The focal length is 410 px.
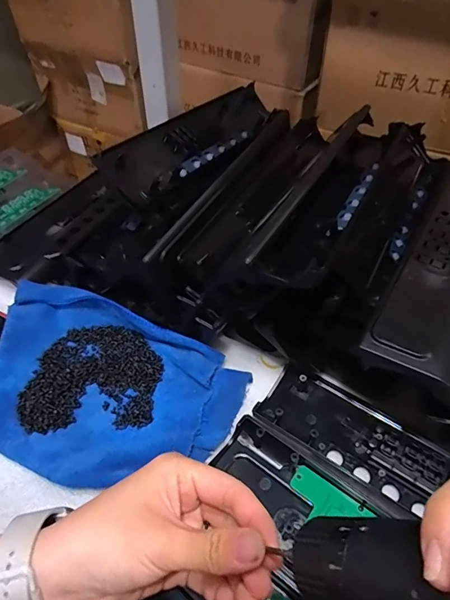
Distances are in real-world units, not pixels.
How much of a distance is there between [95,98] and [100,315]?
138.7 cm

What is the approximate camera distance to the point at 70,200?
0.528 meters

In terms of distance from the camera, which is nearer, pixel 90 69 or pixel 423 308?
pixel 423 308

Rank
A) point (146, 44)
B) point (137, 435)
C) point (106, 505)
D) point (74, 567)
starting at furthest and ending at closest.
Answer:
point (146, 44) → point (137, 435) → point (106, 505) → point (74, 567)

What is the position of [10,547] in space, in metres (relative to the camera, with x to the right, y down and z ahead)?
(-0.107, 0.123, 0.203)

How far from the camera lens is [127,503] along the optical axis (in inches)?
8.61

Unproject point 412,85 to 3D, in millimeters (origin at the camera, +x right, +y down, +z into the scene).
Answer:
(380, -434, 828)

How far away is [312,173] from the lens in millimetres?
325

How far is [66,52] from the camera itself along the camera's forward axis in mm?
1400

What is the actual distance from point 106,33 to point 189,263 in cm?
132.7

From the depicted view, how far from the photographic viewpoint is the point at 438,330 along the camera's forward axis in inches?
10.82

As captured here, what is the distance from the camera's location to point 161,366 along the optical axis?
1.198ft

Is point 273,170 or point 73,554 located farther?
point 273,170

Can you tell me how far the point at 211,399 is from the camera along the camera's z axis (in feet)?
1.118

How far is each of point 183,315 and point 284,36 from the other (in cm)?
98.9

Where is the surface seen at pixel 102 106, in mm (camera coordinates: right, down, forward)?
(-458, -720, 1521)

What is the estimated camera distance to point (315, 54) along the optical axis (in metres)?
1.047

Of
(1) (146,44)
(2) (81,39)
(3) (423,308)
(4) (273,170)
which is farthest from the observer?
(2) (81,39)

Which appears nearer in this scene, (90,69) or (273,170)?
(273,170)

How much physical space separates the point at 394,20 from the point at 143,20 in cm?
54.3

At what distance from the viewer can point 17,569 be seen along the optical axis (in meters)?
0.195

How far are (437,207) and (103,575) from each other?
353 millimetres

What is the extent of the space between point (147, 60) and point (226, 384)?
1.422ft
